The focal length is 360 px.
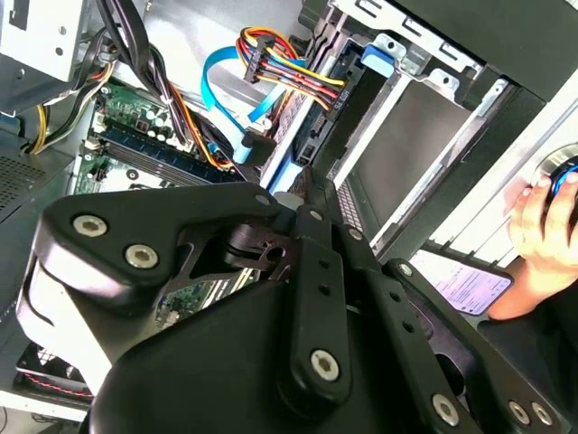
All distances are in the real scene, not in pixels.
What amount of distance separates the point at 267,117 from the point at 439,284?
0.326 metres

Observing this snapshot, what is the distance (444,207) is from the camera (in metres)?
0.208

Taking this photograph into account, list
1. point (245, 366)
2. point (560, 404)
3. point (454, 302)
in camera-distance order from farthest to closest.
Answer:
1. point (560, 404)
2. point (454, 302)
3. point (245, 366)

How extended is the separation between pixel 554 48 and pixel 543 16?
16 millimetres

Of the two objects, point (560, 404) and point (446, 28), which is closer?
point (446, 28)

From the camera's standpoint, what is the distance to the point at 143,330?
0.238 ft

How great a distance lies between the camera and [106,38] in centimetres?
27.7

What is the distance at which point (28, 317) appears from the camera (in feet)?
0.258

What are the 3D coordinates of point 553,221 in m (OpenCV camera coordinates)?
(0.277, 0.007, 0.369)

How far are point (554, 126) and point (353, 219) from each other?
25.5cm

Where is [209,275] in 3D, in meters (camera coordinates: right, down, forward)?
(-0.024, 0.019, 0.110)

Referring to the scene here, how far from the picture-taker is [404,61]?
18.6 cm

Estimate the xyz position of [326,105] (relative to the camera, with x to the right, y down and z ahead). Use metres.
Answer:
(0.020, -0.057, 0.189)

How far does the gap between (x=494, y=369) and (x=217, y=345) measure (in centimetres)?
7.4

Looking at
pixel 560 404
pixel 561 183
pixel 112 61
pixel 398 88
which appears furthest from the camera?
pixel 560 404

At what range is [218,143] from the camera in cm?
29.2

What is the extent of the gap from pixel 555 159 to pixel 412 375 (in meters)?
0.419

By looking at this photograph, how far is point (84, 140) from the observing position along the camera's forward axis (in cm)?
35.3

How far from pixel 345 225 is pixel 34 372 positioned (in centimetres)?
32.7

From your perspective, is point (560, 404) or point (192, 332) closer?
point (192, 332)

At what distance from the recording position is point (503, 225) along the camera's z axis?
1.415ft

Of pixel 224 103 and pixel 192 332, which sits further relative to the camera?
pixel 224 103

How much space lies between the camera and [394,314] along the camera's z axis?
90 millimetres
